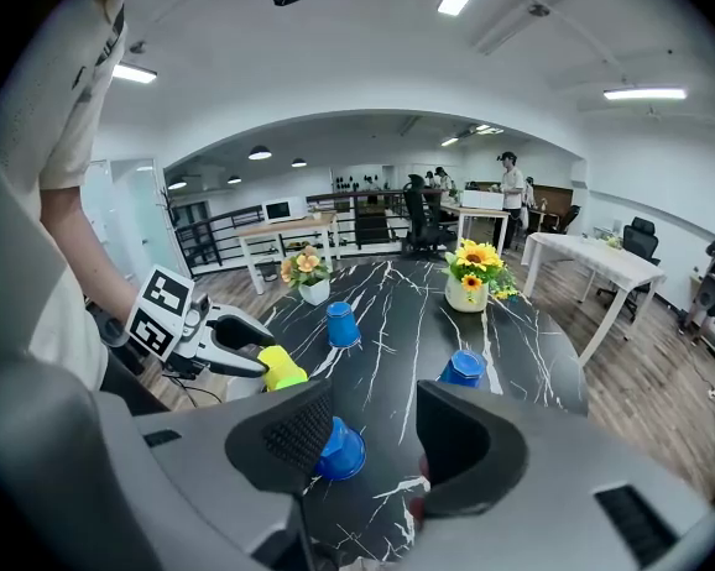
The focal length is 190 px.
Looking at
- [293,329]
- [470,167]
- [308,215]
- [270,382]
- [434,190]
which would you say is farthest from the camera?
[470,167]

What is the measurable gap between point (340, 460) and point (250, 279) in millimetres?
2927

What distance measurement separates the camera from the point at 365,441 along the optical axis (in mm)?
213

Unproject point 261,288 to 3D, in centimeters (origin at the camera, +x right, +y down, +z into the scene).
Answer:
(-119.2, 3.5, 220.2)

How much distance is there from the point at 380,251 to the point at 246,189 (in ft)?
14.936

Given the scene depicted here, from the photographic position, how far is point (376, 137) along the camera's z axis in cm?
450.4

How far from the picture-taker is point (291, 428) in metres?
0.070

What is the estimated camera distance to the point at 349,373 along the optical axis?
32.0 cm

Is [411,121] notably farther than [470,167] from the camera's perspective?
No

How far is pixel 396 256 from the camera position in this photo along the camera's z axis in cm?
290.4

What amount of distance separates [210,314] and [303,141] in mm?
5884

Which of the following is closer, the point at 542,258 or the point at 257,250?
the point at 542,258

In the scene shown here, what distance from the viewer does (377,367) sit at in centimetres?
32.6

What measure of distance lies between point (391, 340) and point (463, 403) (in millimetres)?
322

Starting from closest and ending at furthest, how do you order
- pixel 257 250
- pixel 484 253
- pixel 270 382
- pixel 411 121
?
pixel 270 382, pixel 484 253, pixel 257 250, pixel 411 121

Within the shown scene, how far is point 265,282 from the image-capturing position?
2.477 metres

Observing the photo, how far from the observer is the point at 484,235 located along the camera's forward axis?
3600mm

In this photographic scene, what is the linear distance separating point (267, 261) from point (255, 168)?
11.735 ft

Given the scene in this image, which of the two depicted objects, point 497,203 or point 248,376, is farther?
point 497,203

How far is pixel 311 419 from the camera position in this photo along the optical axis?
3.37 inches

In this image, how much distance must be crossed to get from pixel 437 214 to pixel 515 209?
4.512 ft

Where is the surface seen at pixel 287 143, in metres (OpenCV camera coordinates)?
(-1.983, -3.881, 4.319)

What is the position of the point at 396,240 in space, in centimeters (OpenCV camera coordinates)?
(71.3, -83.9, 333.2)
